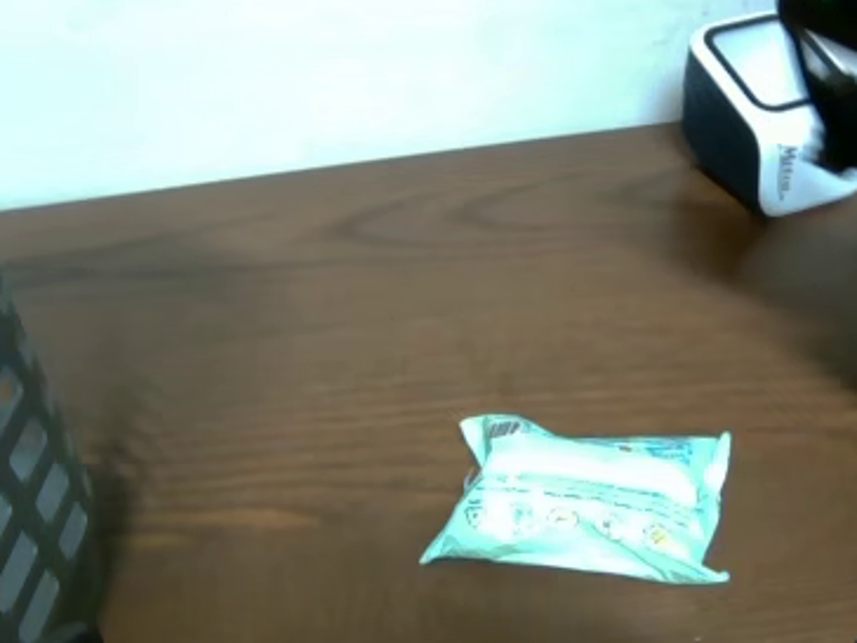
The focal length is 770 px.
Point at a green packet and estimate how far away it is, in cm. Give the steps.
Pixel: (592, 505)
Edges: (468, 489), (719, 509)
Span in the image = sqrt((719 - 468)^2 + (509 - 489)^2) = 252 px
True span ≈ 10.8 cm
Depth = focal length * true span / span in the image = 770 * 10.8 / 252 = 33.0 cm
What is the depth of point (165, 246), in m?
0.53
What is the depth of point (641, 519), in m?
0.32
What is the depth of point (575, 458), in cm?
33.2
